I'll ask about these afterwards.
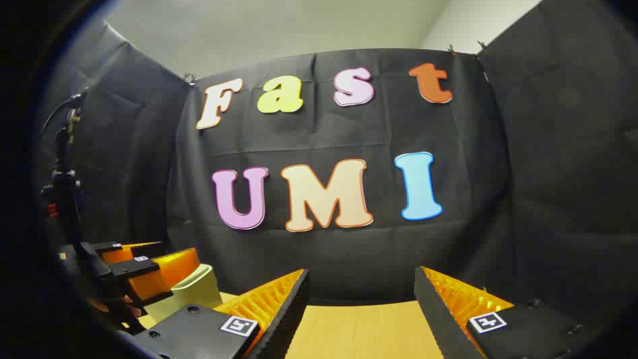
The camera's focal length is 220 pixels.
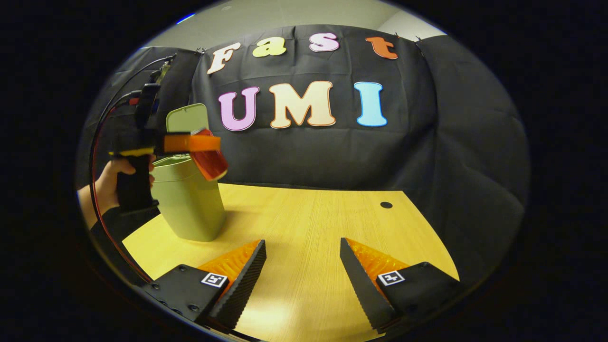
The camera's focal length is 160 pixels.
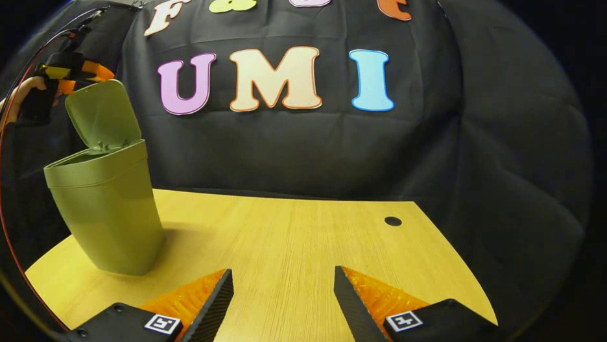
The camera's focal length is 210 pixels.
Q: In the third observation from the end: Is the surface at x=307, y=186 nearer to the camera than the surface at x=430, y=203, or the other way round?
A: surface at x=430, y=203
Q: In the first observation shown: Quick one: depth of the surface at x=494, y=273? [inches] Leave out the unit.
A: 24
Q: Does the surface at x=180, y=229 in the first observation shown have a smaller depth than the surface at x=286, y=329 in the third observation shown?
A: No
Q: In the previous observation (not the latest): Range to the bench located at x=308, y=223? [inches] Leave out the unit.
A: 18
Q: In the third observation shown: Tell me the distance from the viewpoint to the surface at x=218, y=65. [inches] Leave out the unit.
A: 27
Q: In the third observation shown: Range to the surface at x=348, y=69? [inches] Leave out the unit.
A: 27
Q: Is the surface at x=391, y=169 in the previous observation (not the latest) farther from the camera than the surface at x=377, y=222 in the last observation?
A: Yes
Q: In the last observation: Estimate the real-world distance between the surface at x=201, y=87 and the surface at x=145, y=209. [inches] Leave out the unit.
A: 23
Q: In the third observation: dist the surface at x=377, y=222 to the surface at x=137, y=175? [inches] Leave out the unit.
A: 22
